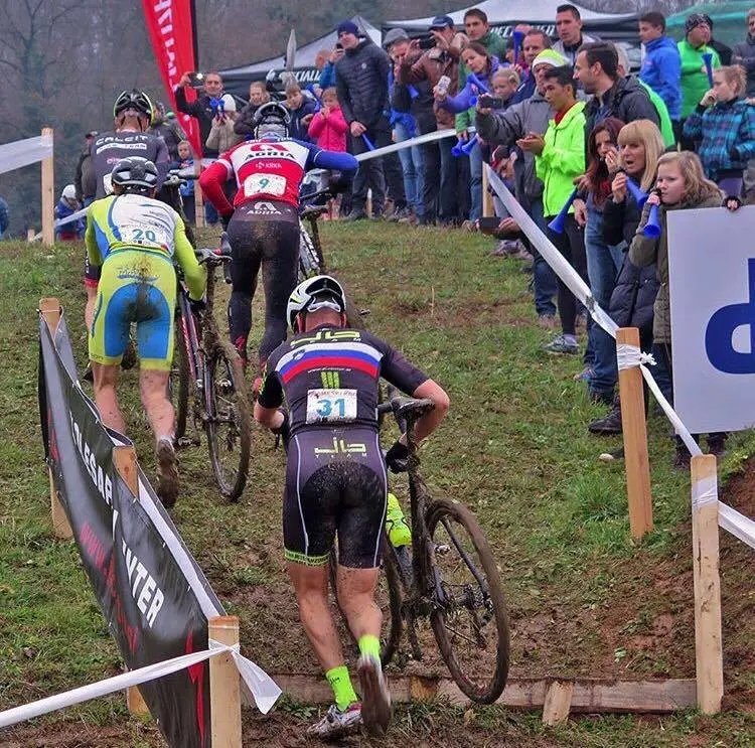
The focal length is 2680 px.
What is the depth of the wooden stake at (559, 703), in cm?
1235.2
